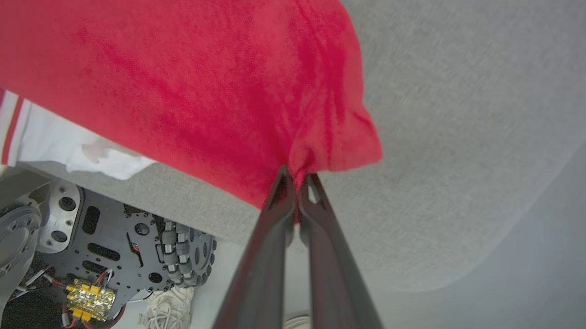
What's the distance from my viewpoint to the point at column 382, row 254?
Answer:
22.4 cm
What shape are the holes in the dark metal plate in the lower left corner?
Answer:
Some are round, others are rounded slots.
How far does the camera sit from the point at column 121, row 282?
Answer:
47.4 cm
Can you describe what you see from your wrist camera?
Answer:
Two dark, narrow gripper fingers are closed on a piece of red fabric lying over a grey surface. A white piece of fabric with red stripes shows at the left edge. In the lower left there is a dark metal plate with holes, a chain-like part, a small yellowish circuit board and some wiring.
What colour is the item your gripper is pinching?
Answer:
It is a bright pinkish red.
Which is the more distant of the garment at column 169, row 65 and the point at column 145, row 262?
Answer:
the point at column 145, row 262
